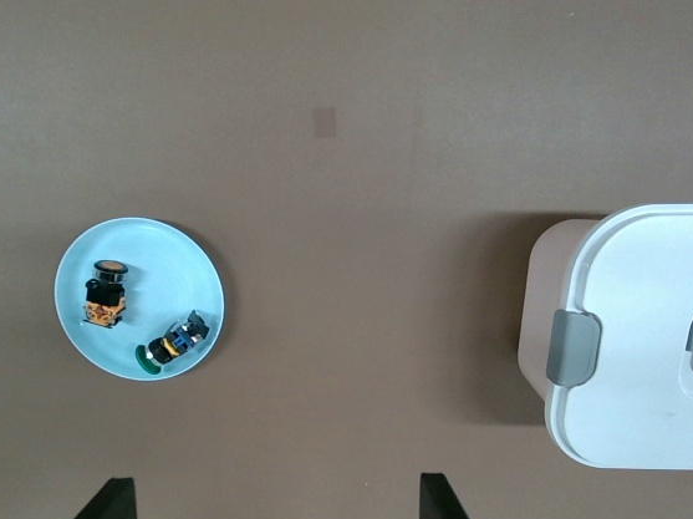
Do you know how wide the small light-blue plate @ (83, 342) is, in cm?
It's about 18.6 centimetres across.
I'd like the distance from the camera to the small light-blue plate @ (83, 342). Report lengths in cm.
About 54.6 centimetres from the camera.
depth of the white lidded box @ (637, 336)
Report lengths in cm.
Approximately 40.1 centimetres.
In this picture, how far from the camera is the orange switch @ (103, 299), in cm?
I'd estimate 51.2 centimetres.
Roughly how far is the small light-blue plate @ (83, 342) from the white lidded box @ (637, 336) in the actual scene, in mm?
roughly 552 millimetres
